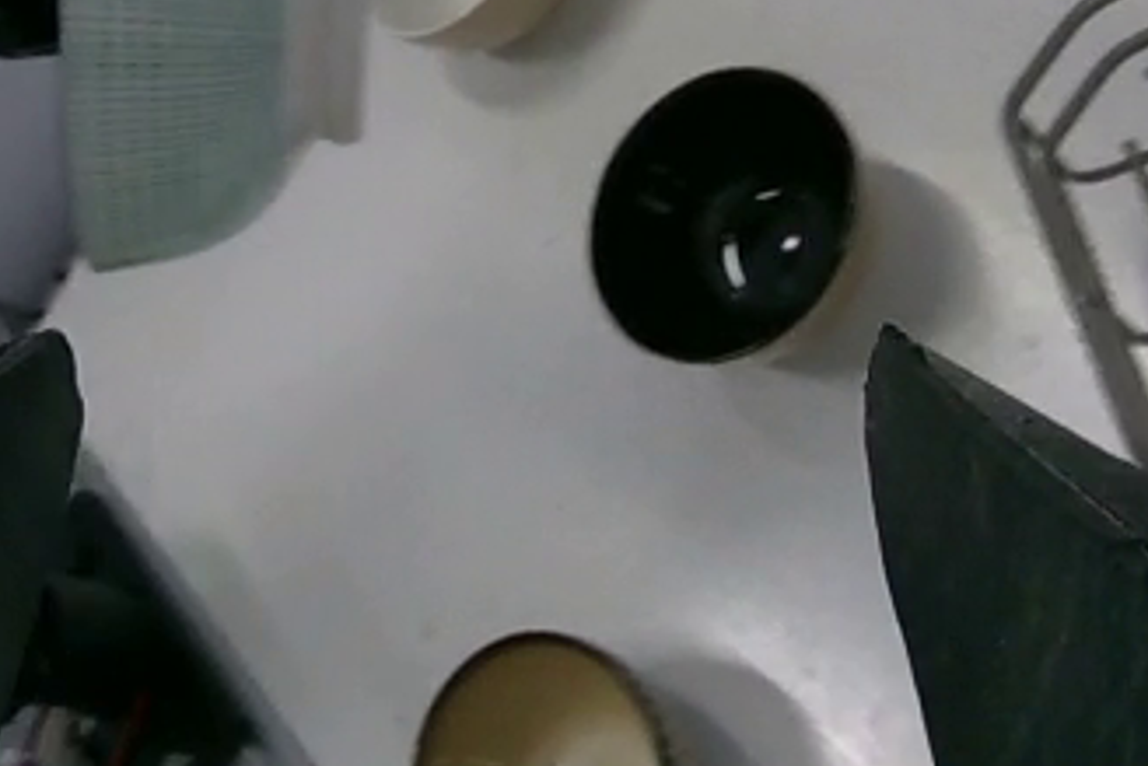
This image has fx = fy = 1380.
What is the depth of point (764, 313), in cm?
52.8
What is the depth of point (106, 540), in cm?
74.2
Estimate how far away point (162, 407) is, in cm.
76.6
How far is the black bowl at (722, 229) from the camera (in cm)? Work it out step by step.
Real span ≈ 11.1 cm
Opposite edges: (618, 324), (831, 111)
Apparent span = √((831 − 618)² + (324 − 111)²) = 301 px
Distance = focal length × real span / apparent span = 1380 × 11.1 / 301 = 50.9 cm
